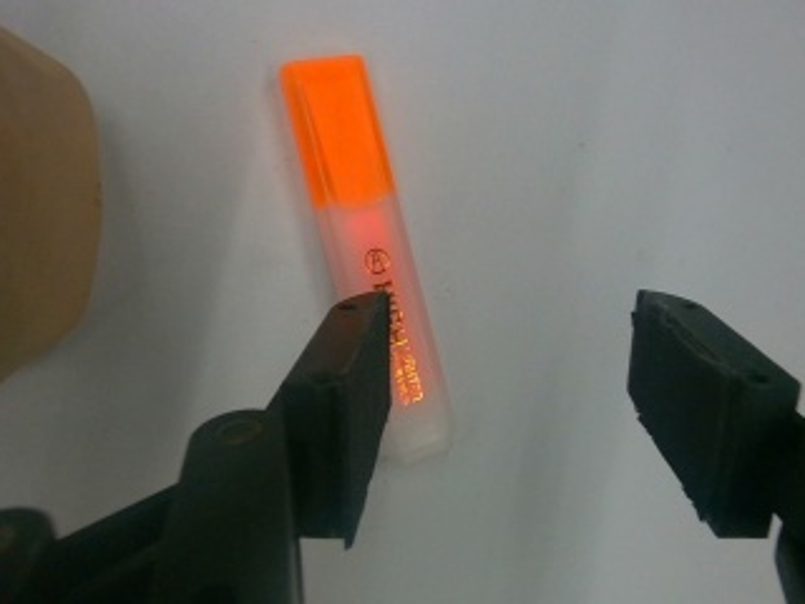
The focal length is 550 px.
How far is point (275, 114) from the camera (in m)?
0.15
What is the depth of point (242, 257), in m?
0.15
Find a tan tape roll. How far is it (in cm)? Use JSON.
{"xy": [8, 227], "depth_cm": 8.1}
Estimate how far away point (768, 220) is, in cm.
23.4
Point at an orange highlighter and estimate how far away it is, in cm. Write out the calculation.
Pixel: (363, 240)
Edges: (319, 60), (420, 454)
Apparent size = sqrt((420 - 319)**2 + (454 - 60)**2) = 407 px
Actual size ~ 11.7 cm
Depth = focal length * actual size / apparent size = 550 * 11.7 / 407 = 15.8 cm
